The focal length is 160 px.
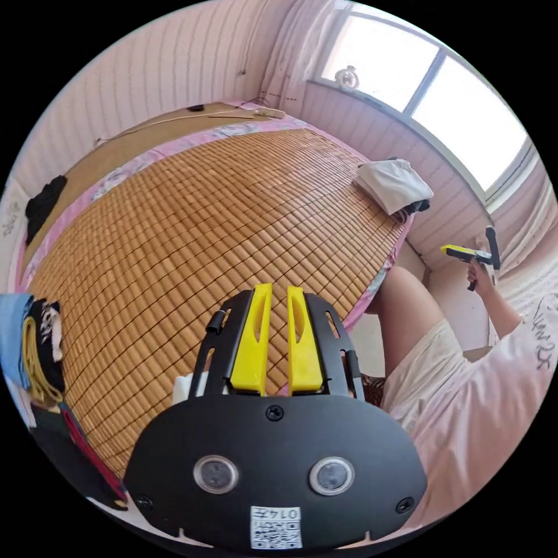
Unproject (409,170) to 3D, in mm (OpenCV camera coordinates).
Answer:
(540, -487, 459)

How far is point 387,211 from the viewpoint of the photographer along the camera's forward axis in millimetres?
498

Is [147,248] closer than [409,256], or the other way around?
[147,248]

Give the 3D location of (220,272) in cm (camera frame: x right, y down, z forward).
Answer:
(-12.3, -2.6, 31.5)

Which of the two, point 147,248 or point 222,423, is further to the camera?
point 147,248

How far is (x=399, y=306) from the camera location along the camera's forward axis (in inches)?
14.02

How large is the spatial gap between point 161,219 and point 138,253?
0.109m

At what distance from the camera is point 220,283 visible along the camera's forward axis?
30.8cm

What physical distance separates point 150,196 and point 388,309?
0.762 meters

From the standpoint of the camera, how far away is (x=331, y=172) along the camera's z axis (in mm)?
566

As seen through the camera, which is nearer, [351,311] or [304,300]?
[304,300]

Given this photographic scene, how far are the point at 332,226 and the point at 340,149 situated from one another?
69.8 cm

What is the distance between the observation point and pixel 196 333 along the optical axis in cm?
26.7

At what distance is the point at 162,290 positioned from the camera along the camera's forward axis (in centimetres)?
27.7

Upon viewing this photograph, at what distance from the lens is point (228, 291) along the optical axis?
0.305m

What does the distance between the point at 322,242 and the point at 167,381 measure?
45.2 cm

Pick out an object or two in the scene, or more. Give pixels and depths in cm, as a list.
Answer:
- bamboo mat (192, 232): 33.9 cm

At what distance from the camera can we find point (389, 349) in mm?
334
